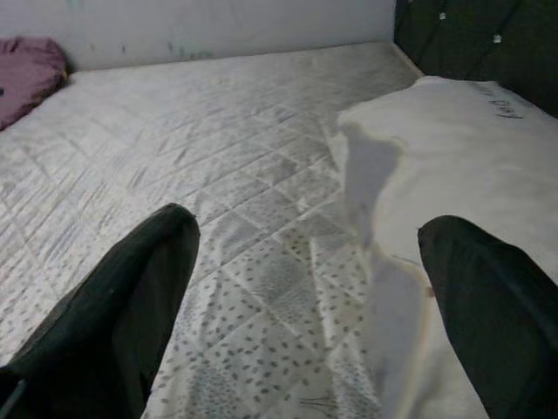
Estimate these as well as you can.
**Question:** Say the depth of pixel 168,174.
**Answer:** 73.9 cm

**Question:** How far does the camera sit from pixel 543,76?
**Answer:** 55.1 cm

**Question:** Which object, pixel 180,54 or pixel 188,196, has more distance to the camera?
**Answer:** pixel 180,54

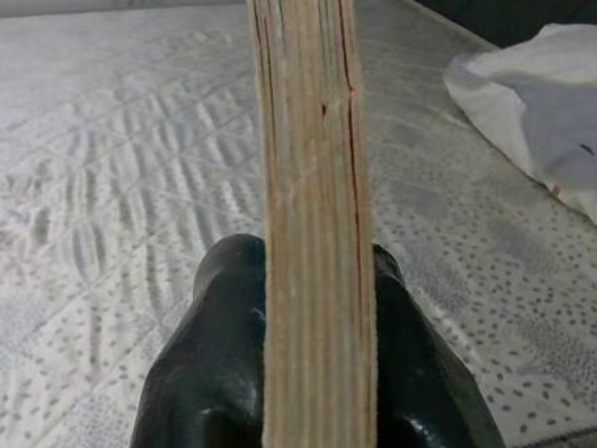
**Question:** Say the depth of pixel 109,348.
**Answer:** 50.2 cm

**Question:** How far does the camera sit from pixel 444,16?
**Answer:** 139.7 cm

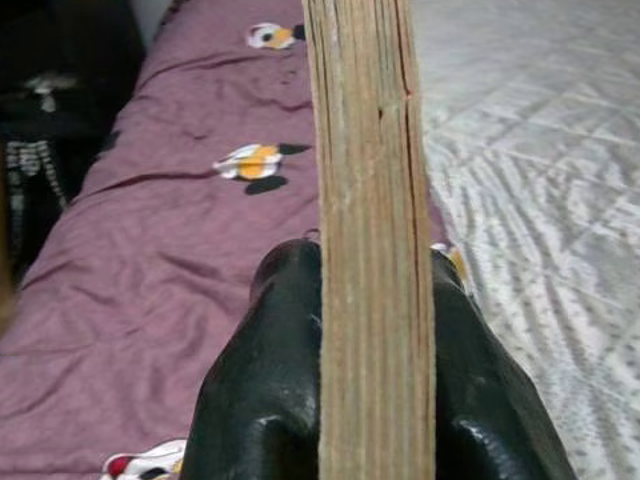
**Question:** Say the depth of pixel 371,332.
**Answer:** 6.3 cm

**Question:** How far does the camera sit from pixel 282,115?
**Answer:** 85.1 cm

